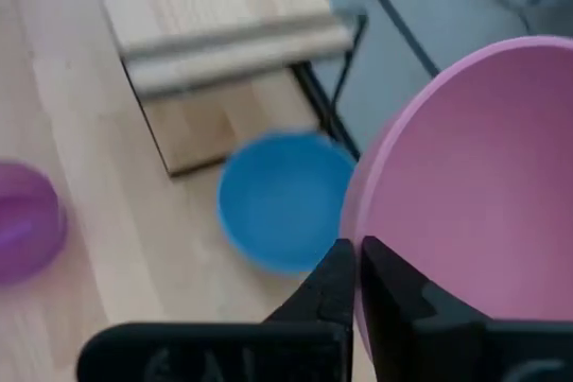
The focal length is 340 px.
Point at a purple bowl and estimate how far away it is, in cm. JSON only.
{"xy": [20, 210], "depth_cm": 33.6}
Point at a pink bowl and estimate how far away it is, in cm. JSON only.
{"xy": [503, 186], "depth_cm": 15.7}
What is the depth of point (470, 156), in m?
0.150
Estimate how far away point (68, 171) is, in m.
0.363
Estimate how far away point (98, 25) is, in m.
0.443
